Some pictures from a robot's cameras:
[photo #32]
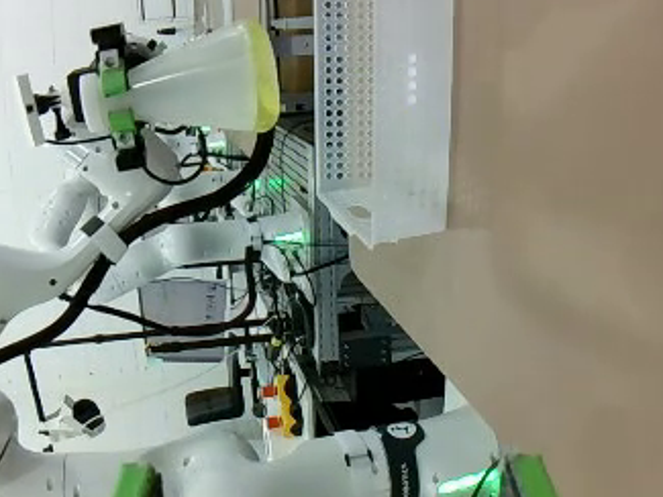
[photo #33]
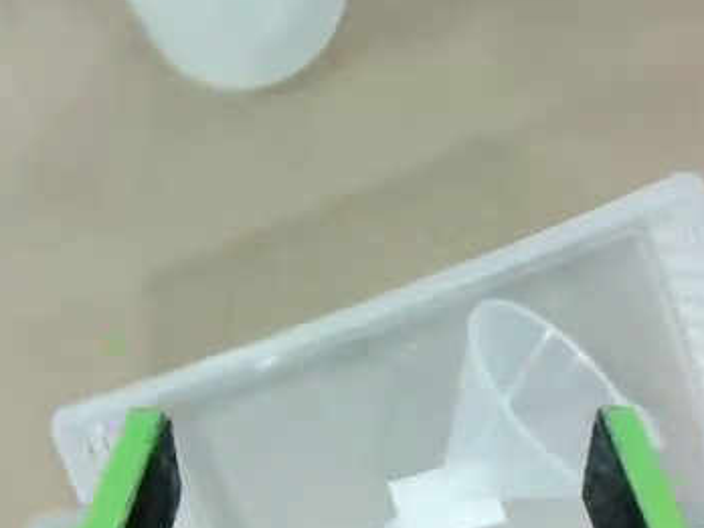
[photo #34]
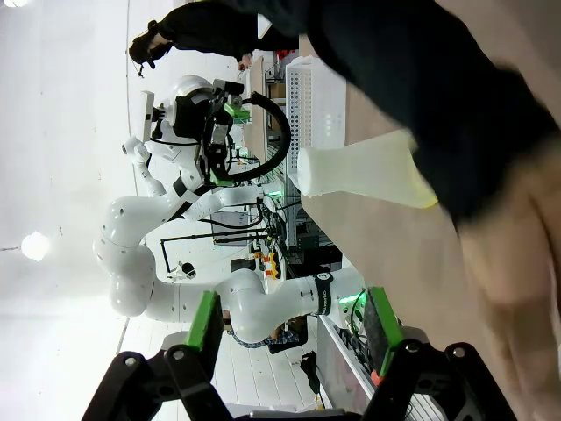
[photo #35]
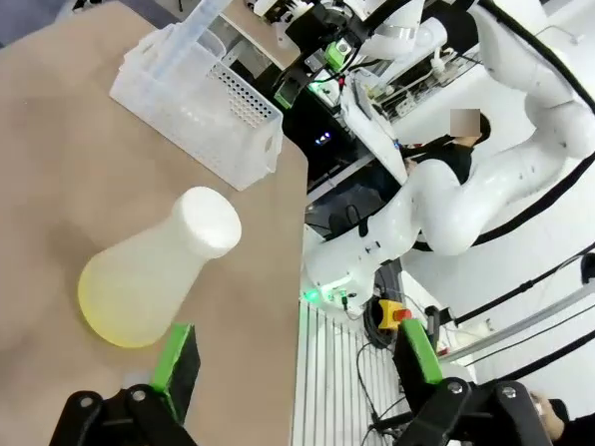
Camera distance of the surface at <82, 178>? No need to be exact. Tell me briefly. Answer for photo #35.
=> Roughly 0.37 m from the viewpoint.
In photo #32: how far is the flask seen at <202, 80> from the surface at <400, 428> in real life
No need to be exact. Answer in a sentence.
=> The distance is about 0.50 m.
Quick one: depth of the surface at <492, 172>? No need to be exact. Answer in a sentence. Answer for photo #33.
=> The surface at <492, 172> sits about 0.34 m away.
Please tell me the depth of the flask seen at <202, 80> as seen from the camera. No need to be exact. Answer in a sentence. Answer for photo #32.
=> The depth is 0.62 m.
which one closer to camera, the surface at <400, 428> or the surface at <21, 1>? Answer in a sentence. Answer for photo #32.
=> The surface at <400, 428> is closer.
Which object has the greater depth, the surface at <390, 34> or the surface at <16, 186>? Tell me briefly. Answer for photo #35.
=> Farther: the surface at <390, 34>
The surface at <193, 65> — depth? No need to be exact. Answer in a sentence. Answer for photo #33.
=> Its depth is about 0.34 m.
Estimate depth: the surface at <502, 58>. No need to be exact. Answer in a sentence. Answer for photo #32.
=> It's 0.53 m away.
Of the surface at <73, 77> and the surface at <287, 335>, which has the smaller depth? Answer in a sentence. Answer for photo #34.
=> The surface at <287, 335> is nearer.
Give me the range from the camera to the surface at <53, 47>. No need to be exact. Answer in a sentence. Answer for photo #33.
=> That's 0.39 m.
